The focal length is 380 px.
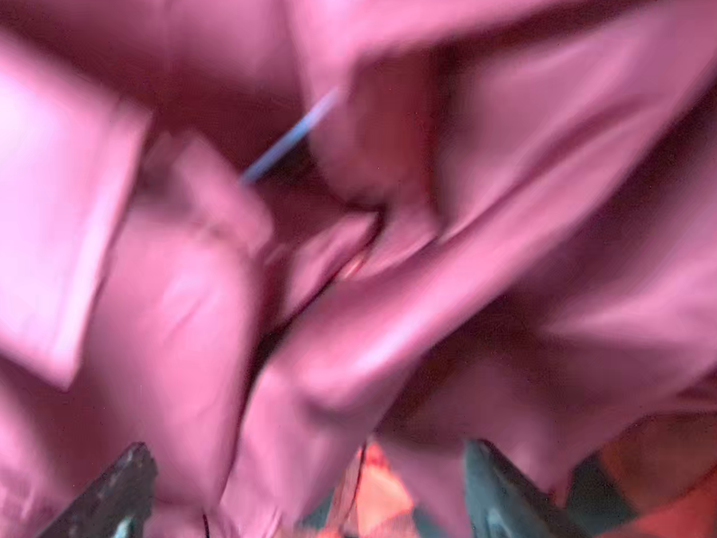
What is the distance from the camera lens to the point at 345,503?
208 millimetres

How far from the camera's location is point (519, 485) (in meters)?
0.085

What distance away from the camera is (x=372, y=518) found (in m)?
0.203

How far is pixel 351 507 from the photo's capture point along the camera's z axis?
0.209m

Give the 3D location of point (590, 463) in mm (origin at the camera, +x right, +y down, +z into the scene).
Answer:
(85, 67, 162)

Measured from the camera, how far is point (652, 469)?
0.510 ft

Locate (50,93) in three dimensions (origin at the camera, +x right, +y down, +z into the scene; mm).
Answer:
(-46, -25, 51)

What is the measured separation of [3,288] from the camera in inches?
2.46

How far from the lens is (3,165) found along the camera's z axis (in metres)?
0.053

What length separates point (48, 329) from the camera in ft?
0.217

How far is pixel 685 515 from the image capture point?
152mm

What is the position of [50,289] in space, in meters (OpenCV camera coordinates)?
(-0.056, 0.004, 0.063)
